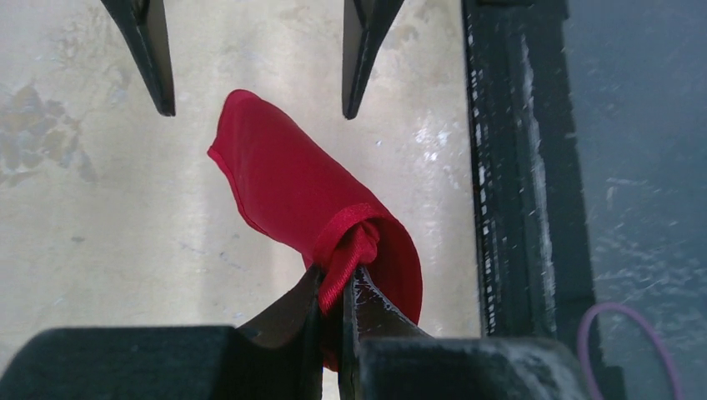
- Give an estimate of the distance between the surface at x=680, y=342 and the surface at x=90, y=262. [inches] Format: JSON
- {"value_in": 22.2}
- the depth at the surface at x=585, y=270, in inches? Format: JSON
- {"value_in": 14.0}
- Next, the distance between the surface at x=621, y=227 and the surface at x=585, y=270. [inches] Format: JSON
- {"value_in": 2.5}
